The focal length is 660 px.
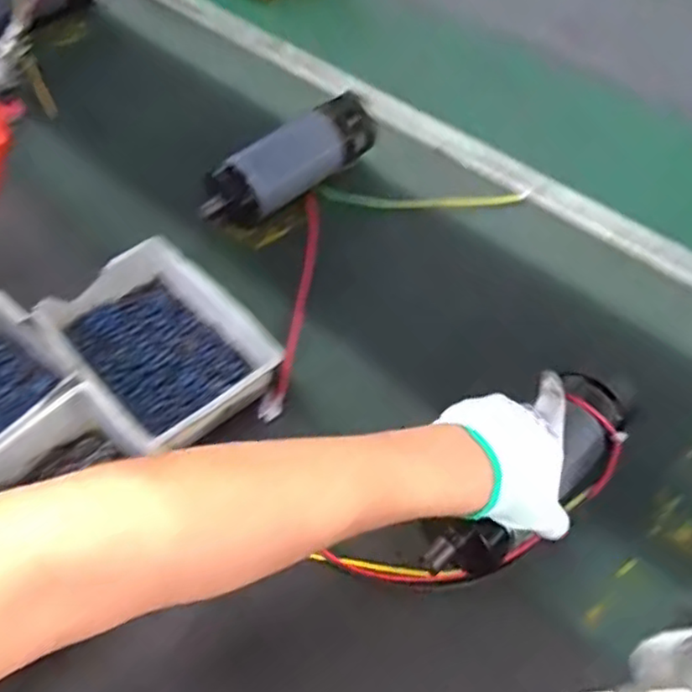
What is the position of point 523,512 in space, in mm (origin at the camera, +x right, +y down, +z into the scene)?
(113, 106, 412)

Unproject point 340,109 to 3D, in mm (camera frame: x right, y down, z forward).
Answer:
(-7, -280, 823)

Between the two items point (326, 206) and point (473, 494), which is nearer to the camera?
point (473, 494)

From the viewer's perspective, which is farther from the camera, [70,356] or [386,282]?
[386,282]

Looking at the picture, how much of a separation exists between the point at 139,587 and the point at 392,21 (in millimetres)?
1180

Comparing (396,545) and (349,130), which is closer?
(396,545)

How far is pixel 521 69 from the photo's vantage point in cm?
126.1

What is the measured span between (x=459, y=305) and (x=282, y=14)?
77.7 cm

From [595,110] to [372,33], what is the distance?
1.394 ft

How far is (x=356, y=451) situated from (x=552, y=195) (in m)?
0.570

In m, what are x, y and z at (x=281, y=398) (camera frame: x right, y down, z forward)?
(-0.060, 0.050, 0.603)

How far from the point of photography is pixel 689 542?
0.531 m

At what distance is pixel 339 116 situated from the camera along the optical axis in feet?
2.697

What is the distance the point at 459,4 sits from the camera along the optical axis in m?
1.218

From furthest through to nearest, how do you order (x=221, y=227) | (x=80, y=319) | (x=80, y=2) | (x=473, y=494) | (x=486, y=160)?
(x=80, y=2) → (x=486, y=160) → (x=221, y=227) → (x=80, y=319) → (x=473, y=494)

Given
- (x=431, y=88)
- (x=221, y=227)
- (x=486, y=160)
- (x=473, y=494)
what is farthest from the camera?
(x=431, y=88)

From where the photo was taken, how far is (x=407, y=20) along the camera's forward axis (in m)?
1.242

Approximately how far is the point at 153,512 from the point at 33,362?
362 millimetres

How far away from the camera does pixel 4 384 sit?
0.590 m

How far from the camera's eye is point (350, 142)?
2.702 ft

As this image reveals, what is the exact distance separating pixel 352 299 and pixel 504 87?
79.7 cm

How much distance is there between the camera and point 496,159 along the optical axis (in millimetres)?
883

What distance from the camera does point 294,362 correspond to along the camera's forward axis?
641mm
